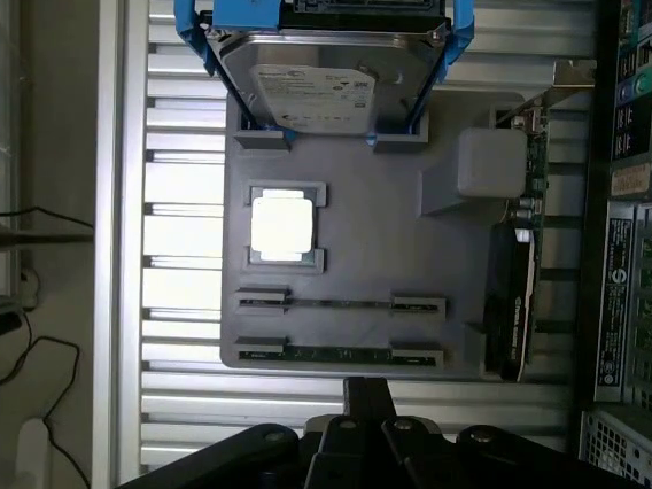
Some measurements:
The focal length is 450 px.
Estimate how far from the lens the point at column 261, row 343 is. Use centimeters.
around 31.2 cm
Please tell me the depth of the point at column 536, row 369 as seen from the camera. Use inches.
around 13.2 in
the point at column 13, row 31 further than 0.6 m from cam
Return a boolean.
true
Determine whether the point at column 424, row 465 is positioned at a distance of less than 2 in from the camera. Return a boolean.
false
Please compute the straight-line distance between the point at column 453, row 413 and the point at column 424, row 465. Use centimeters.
around 27.5 cm
